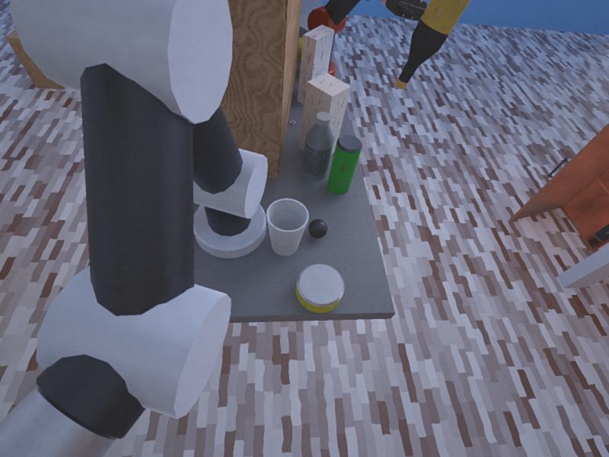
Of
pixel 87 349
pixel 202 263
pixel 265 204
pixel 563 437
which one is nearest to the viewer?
pixel 87 349

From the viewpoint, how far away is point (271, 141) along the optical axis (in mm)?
665

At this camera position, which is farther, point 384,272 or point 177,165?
point 384,272

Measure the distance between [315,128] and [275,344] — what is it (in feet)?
3.294

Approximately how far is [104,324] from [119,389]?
0.050 m

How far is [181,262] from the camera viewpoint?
0.885ft

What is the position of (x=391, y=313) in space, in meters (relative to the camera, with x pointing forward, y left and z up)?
(0.583, -0.160, -0.156)

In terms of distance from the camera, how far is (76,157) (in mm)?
1865

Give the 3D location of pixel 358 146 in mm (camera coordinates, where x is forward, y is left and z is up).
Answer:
(639, -109, 164)

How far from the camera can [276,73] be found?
1.796ft

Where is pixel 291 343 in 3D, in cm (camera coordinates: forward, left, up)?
(137.0, 5.7, -49.7)

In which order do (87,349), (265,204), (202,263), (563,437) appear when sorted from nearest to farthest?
(87,349)
(202,263)
(265,204)
(563,437)

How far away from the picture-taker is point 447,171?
2131mm

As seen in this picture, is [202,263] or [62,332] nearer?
[62,332]

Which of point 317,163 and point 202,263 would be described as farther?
point 317,163

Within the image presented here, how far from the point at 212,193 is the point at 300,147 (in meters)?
0.382

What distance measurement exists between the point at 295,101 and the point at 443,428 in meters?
1.322

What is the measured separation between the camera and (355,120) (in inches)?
92.81

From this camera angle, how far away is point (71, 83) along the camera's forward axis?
0.830 feet

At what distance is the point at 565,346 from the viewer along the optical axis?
1.494 metres

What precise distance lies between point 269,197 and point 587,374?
5.529 feet

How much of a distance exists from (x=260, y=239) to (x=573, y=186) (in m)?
2.013

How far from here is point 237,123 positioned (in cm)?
63.4
